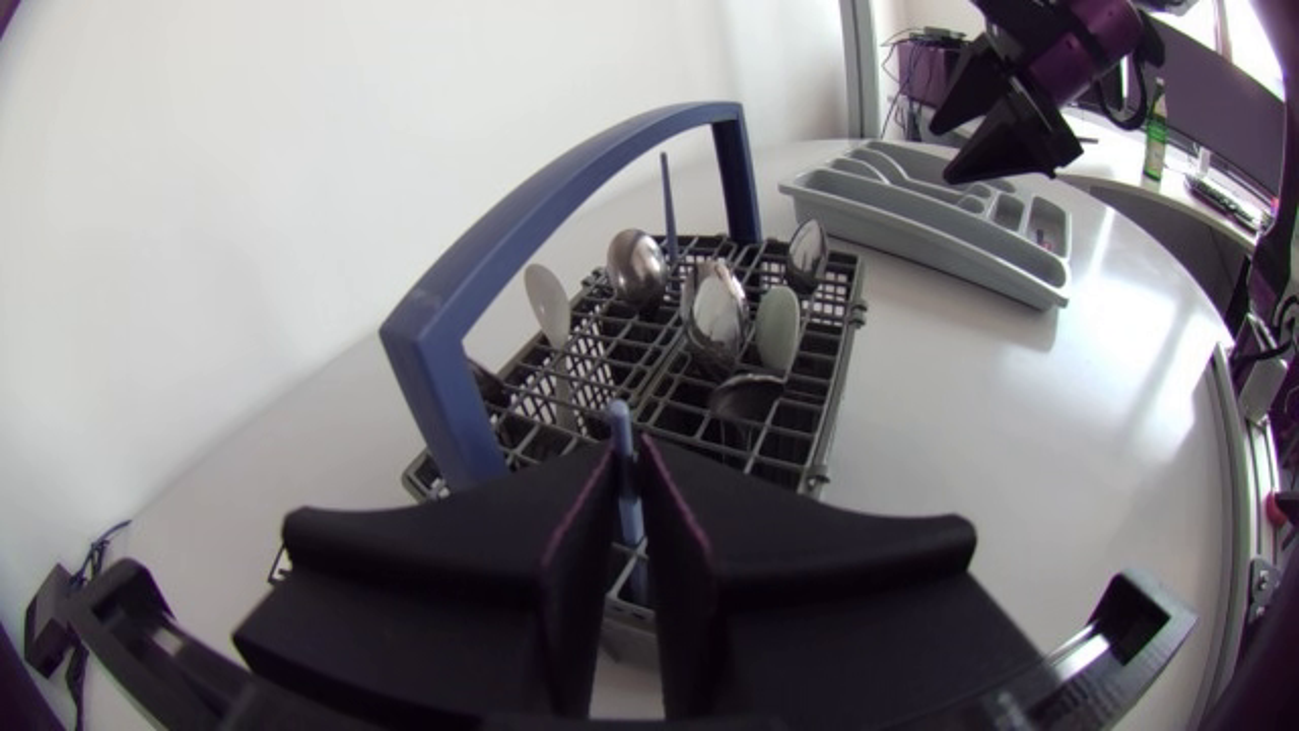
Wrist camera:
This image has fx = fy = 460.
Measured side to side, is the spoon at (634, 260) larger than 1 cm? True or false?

True.

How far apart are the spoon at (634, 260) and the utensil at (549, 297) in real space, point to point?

Approximately 4.3 cm.

